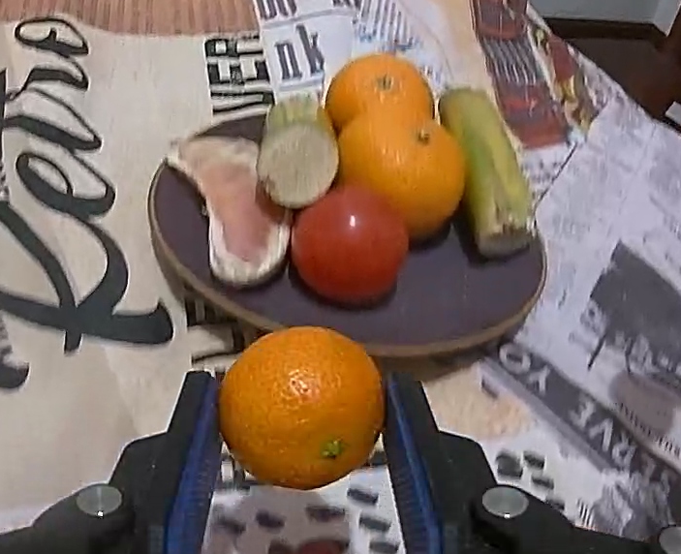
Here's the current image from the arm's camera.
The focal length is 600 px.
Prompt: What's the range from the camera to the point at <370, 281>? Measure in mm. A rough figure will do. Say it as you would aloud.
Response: two hundred thirty-eight millimetres

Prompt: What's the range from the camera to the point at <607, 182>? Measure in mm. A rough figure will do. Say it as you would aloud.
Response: three hundred fifty-five millimetres

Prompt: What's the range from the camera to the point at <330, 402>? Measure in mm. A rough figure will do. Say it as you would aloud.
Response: one hundred six millimetres

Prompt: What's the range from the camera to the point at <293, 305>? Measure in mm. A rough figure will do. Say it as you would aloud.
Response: two hundred forty millimetres

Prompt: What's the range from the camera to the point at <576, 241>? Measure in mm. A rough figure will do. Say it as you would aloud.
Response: three hundred fifteen millimetres

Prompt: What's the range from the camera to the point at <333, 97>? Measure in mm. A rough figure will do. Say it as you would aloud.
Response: three hundred twenty millimetres

